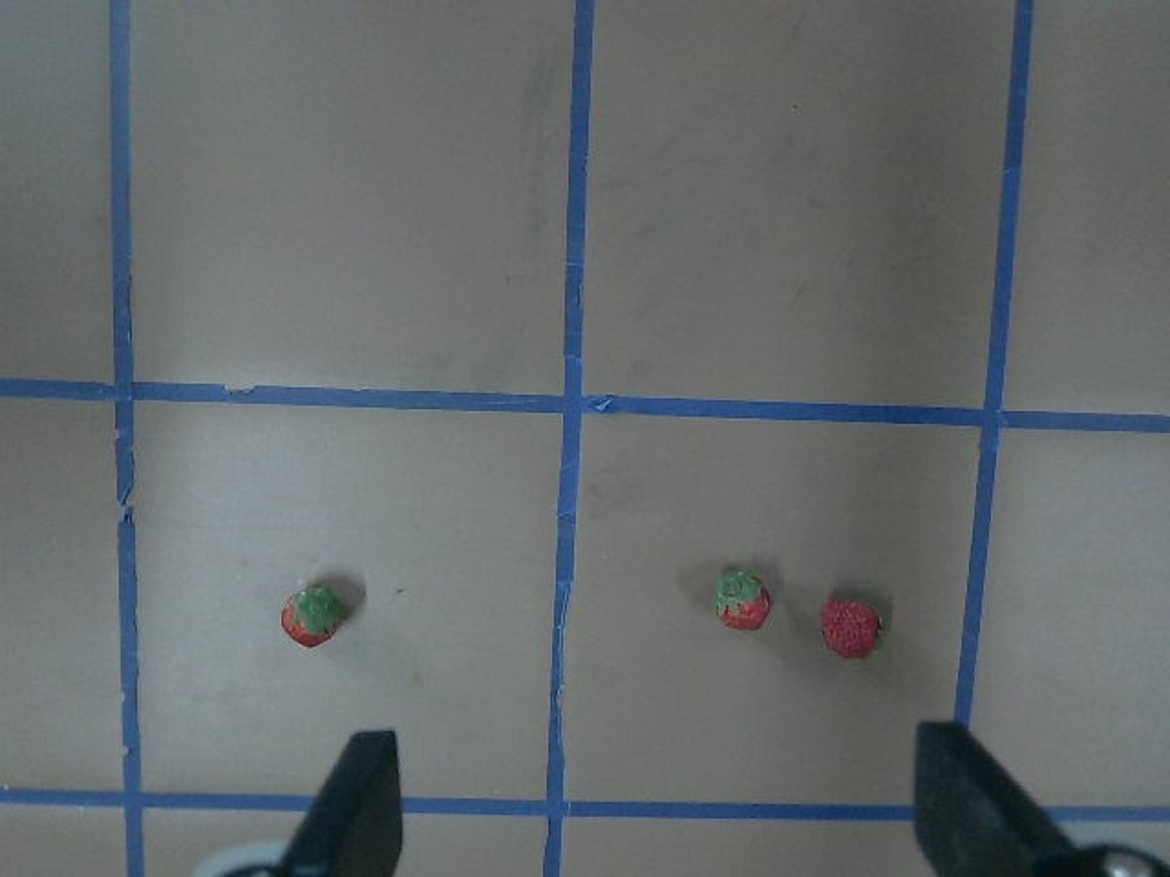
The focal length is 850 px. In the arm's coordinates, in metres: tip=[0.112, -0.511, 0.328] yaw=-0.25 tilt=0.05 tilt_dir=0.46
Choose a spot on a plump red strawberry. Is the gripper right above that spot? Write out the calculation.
Plump red strawberry: pixel (850, 625)
Where the gripper would land: (593, 504)
Gap right in the picture ≈ 0.139 m
Gap up in the picture ≈ -0.067 m
Picture right, in the arm's axes = (cos(yaw), sin(yaw)) = (cos(-0.25), sin(-0.25)) = (0.969, -0.247)
Picture up, in the arm's axes = (-sin(yaw), cos(yaw)) = (0.247, 0.969)
Move = gap right × picture right + gap up × picture up = 0.139 × (0.969, -0.247) + (-0.067) × (0.247, 0.969) = (0.118, -0.099) m
Goal = tip + move = (0.112, -0.511) + (0.118, -0.099) = (0.230, -0.610) m
Length of the move = √(0.118² + (-0.099)²) = 0.154 m
Lined up (within 0.02 m)? 0.154 ≥ 0.02, so no
